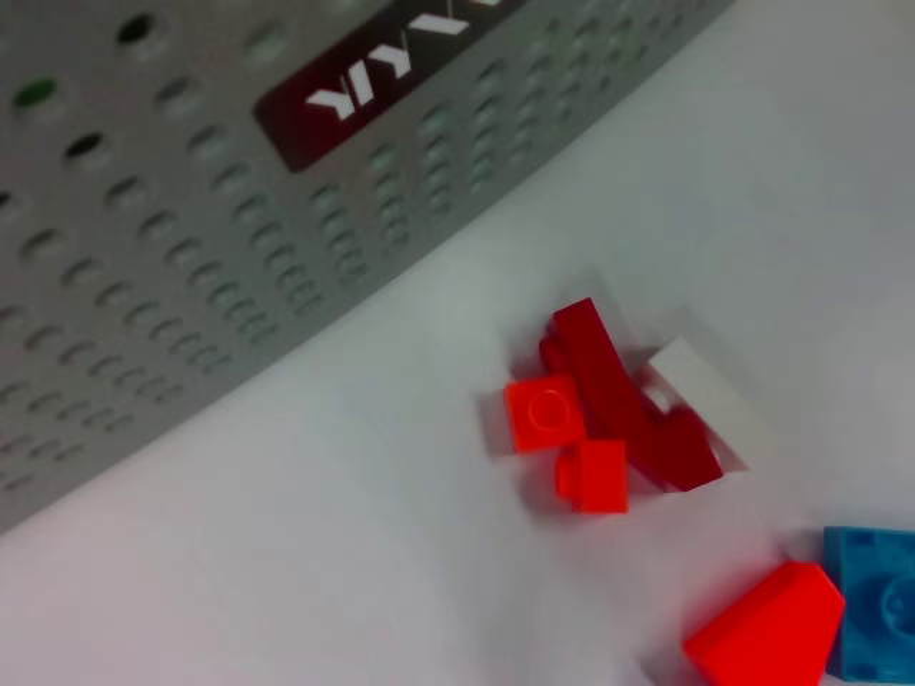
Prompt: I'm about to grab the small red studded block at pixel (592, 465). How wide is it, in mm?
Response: About 14 millimeters

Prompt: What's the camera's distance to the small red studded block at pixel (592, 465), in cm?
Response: About 18.4 centimeters

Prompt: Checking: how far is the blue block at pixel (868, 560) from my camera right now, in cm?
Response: About 18.7 centimeters

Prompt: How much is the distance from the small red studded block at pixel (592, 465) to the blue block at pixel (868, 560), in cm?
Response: About 6.3 centimeters

